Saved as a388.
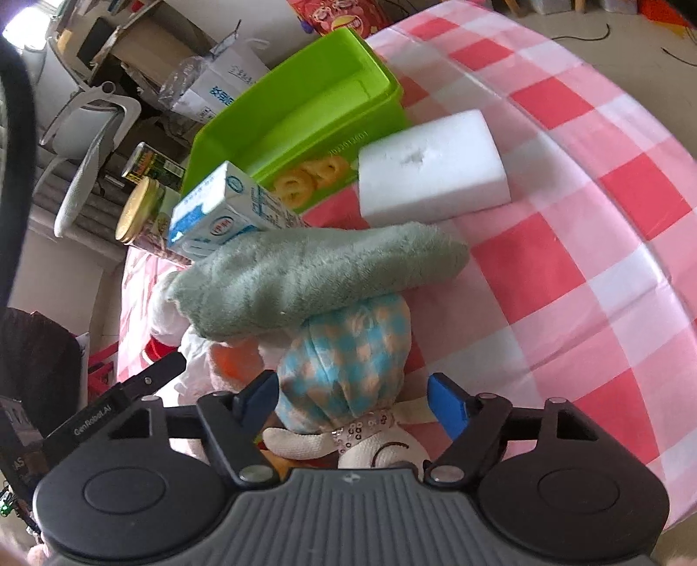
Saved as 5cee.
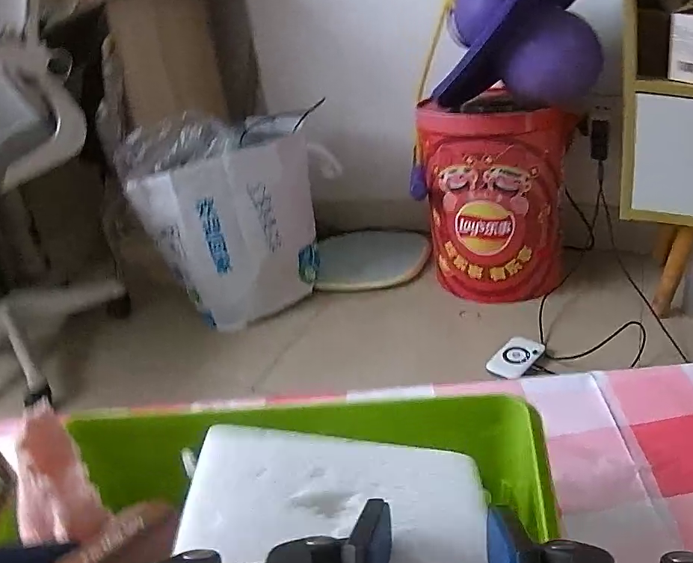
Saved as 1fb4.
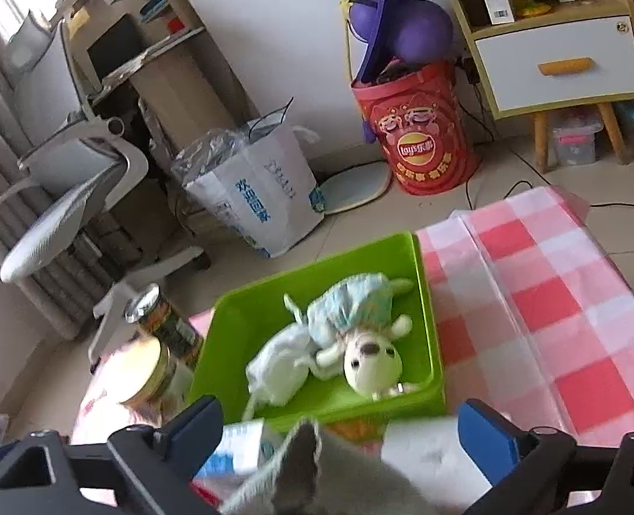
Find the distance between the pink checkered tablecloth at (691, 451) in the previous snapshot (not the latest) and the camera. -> 10.0 inches
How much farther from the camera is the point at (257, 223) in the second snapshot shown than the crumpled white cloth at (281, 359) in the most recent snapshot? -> 23.5 inches
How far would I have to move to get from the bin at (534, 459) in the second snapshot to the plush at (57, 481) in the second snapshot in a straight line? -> 7.3 inches
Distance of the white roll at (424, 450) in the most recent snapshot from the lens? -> 11.5 inches
